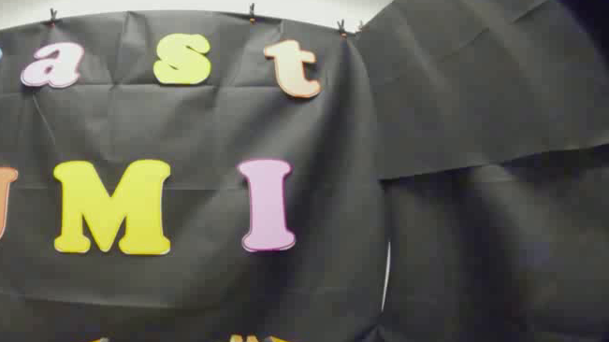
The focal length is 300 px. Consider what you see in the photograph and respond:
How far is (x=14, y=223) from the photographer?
0.53m

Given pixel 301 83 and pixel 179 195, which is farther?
pixel 301 83

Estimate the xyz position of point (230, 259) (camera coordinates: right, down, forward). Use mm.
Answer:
(-193, 275, 768)

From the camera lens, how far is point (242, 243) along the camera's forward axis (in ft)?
2.61

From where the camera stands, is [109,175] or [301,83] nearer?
[109,175]

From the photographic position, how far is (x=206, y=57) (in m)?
0.93

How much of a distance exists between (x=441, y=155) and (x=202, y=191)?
68.6cm

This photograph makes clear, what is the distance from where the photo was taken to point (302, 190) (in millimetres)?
899

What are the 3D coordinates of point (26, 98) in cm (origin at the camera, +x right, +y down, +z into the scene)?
(-83.0, -31.8, 62.7)

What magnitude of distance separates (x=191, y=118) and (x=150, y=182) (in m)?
0.26

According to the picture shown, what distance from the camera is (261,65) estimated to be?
1.00 metres

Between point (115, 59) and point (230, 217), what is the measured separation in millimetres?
710

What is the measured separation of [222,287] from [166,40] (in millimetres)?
949

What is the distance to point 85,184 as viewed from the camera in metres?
0.66

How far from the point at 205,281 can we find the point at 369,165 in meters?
0.66

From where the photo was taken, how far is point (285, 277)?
83.0cm

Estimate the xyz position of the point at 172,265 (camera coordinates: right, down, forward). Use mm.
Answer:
(-339, 288, 701)

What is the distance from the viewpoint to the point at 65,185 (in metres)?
0.63

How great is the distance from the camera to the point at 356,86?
3.553 ft

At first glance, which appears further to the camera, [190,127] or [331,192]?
[331,192]

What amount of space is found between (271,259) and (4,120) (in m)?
0.99
